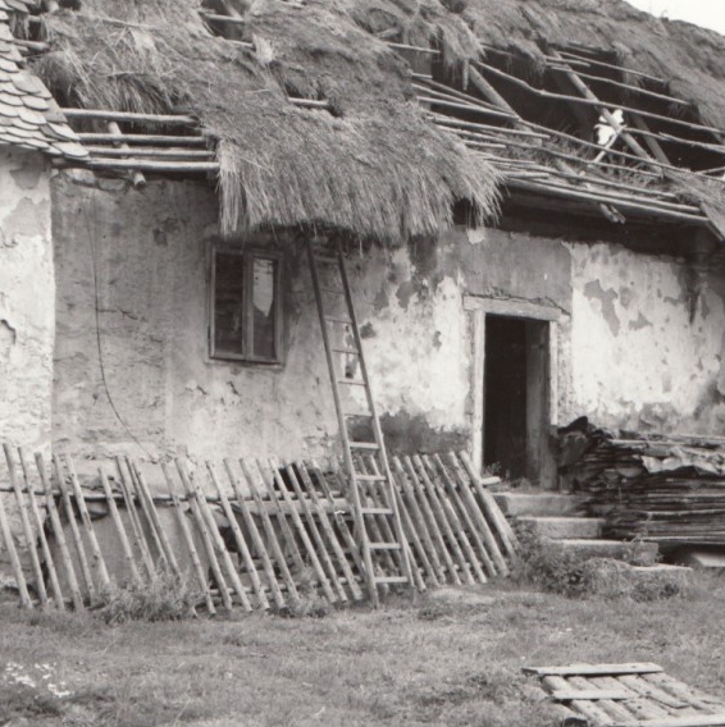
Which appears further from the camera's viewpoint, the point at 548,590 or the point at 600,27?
the point at 600,27

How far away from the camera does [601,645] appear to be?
7.66 metres

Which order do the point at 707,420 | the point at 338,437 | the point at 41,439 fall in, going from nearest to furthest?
1. the point at 41,439
2. the point at 338,437
3. the point at 707,420

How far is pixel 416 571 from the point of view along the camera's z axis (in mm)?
9814

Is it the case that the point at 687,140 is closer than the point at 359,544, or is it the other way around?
the point at 359,544

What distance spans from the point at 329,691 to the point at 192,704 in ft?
2.51

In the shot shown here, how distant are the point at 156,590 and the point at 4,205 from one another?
2829 millimetres

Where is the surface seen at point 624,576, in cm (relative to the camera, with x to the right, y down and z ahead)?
(191, 156, 969)

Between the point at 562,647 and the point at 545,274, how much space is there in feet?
17.2

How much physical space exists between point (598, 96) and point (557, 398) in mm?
3879

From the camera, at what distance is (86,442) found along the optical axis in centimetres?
981

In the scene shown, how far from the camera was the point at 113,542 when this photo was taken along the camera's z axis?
373 inches

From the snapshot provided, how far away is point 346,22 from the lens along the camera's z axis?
1242 centimetres

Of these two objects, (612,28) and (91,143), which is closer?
(91,143)

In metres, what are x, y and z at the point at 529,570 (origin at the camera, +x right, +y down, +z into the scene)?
(1.26, 1.56, 10.09)

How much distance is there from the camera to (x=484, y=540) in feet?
34.1

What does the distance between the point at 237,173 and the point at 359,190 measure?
94 cm

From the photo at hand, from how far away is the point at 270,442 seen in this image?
1061 cm

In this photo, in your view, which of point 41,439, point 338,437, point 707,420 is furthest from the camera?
point 707,420

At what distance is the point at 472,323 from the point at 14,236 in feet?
13.6

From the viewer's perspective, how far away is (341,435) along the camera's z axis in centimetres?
1060

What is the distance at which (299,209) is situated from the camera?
947 centimetres

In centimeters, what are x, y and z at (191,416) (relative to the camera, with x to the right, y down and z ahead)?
(-128, 40, 1025)
